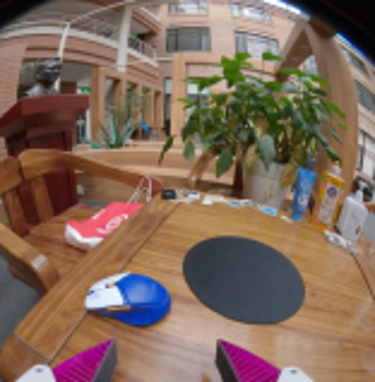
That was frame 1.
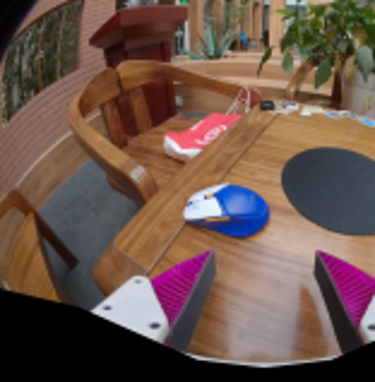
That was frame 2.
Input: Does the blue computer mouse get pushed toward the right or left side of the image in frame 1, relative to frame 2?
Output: left
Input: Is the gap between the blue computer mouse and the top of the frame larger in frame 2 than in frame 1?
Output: no
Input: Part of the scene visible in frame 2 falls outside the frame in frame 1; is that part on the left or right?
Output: left
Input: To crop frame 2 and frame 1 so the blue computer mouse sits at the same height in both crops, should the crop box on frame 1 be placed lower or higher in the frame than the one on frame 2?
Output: lower
